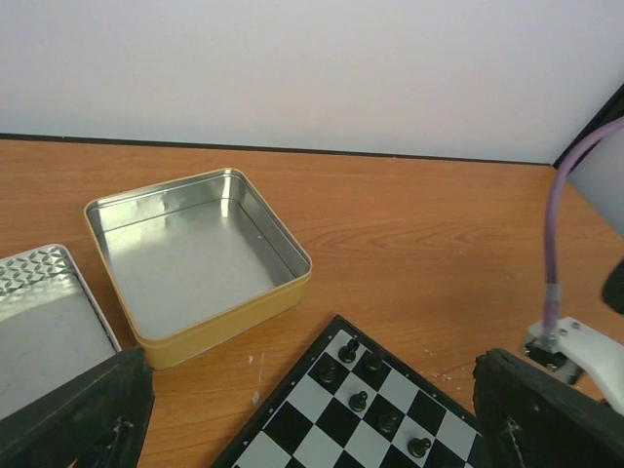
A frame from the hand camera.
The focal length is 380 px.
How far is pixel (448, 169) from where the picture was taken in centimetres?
69.9
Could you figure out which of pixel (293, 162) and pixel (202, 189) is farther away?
pixel (293, 162)
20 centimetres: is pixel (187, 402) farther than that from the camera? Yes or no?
Yes
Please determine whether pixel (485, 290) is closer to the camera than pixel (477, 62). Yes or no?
Yes
